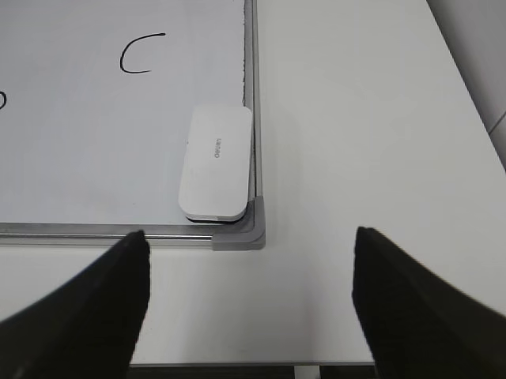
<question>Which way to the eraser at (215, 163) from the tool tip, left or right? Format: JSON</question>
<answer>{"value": "left"}</answer>
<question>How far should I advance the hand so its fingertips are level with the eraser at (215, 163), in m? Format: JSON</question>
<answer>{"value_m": 0.245}</answer>
